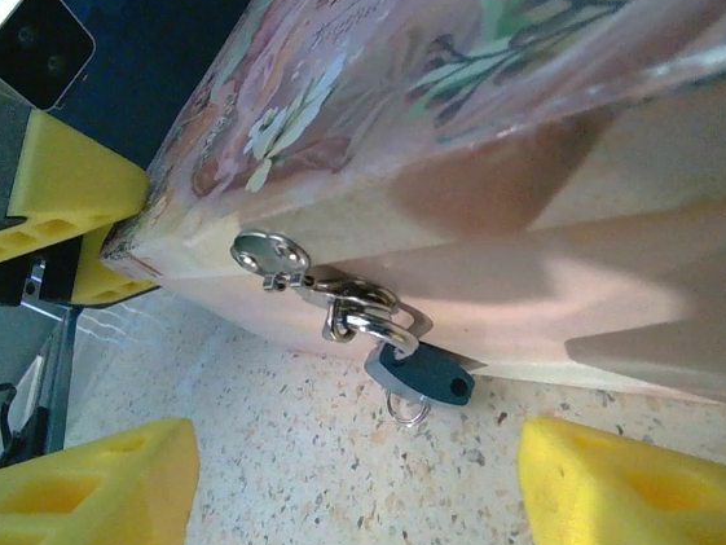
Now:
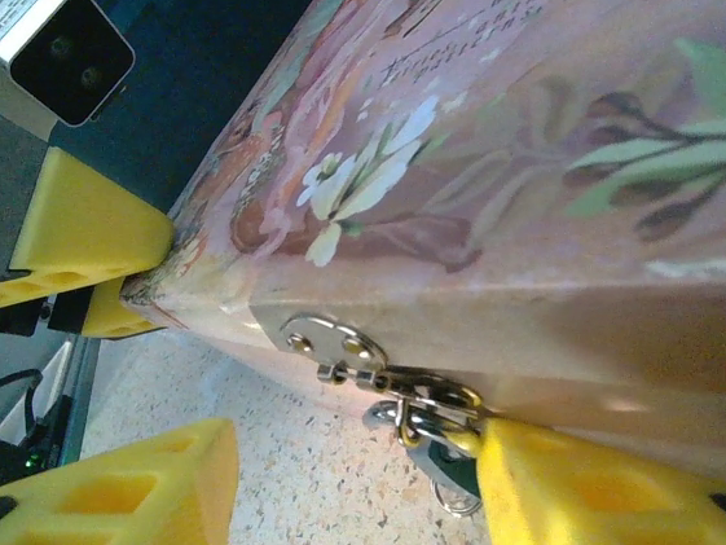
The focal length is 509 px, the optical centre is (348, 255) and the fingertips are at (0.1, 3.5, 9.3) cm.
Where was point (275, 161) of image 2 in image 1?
[228, 122]
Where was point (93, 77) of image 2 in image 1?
[58, 64]
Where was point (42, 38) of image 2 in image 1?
[9, 27]
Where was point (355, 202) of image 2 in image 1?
[282, 141]
